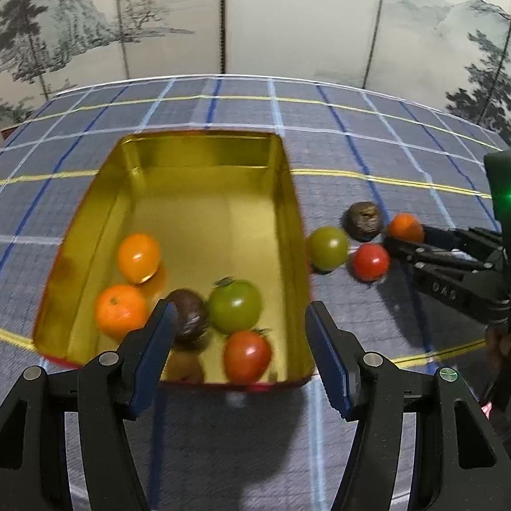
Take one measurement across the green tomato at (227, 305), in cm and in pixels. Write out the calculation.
Physical size ≈ 3.5 cm
Opposite edges: (208, 308), (261, 302)
Apparent size = sqrt((261 - 208)^2 + (308 - 302)^2) = 53 px
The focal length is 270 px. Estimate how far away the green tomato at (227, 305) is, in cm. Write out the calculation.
Depth = focal length * physical size / apparent size = 270 * 3.5 / 53 = 17.8 cm
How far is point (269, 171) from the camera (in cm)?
30.0
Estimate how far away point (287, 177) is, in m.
0.236
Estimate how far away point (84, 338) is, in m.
0.176
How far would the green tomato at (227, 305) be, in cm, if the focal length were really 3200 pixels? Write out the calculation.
Depth = focal length * physical size / apparent size = 3200 * 3.5 / 53 = 211.3 cm
